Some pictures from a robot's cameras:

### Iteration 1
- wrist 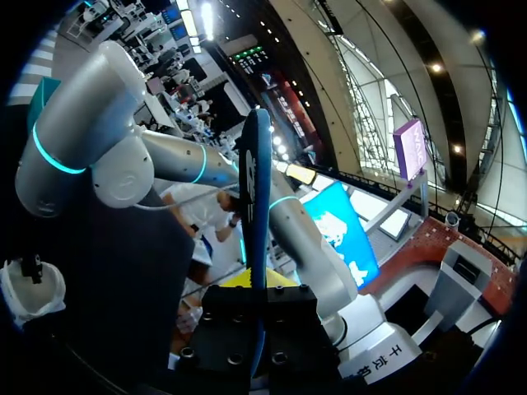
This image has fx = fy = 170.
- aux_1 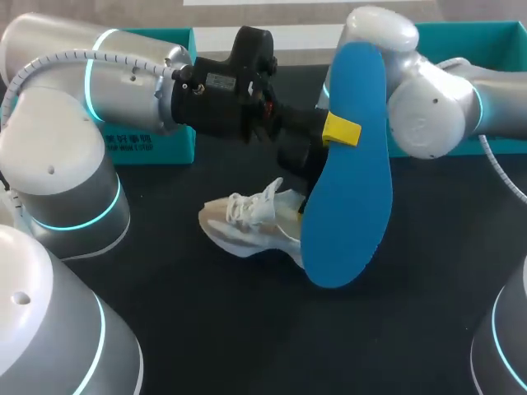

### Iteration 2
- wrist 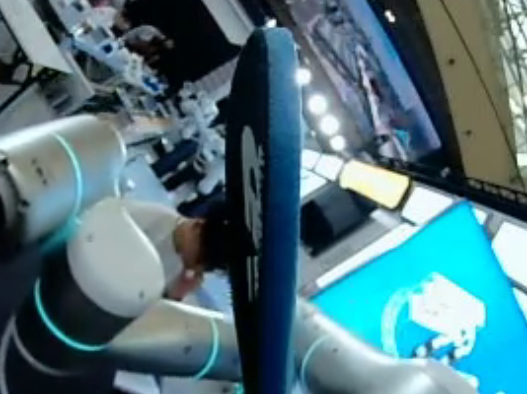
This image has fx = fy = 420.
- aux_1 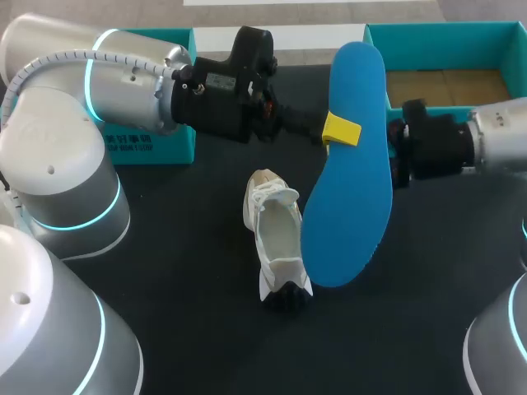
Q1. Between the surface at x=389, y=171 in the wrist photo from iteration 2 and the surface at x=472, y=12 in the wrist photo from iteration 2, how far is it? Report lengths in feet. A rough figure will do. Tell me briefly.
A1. Roughly 9 ft.

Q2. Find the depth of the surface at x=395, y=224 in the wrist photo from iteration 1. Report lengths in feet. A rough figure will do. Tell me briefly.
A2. It's roughly 7 ft from the lens.

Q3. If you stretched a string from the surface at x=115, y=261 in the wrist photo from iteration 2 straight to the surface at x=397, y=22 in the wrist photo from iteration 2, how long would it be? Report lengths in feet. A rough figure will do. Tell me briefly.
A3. Estimated: 22 ft.

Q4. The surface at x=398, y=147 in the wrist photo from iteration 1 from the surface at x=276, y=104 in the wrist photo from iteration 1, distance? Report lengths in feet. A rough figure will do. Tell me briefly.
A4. Around 19 ft, point to point.

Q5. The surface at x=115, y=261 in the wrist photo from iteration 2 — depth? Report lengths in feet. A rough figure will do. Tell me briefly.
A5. Maybe 1 ft.

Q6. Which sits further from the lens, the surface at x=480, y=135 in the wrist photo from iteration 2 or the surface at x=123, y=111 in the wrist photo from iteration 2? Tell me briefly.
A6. The surface at x=480, y=135 in the wrist photo from iteration 2 is further away.

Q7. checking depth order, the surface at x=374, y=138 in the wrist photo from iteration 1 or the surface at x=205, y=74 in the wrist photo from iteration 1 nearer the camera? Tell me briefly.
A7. the surface at x=374, y=138 in the wrist photo from iteration 1

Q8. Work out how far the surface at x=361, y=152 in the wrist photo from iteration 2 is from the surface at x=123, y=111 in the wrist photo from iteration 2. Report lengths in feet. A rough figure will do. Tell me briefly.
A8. It's about 13 ft.

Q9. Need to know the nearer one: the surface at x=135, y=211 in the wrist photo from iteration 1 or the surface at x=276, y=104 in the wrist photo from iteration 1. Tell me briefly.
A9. Looks like the surface at x=135, y=211 in the wrist photo from iteration 1.

